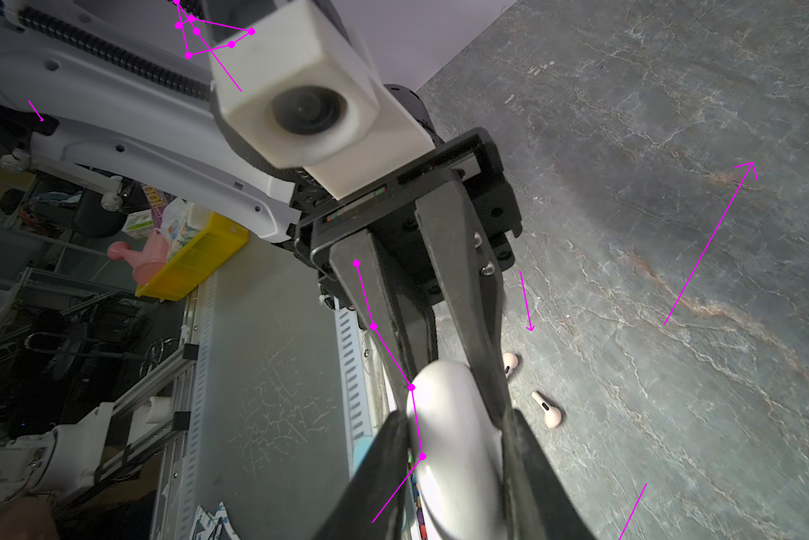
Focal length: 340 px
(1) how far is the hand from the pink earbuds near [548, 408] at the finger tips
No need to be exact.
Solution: 10 inches
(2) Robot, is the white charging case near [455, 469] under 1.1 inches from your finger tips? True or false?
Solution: true
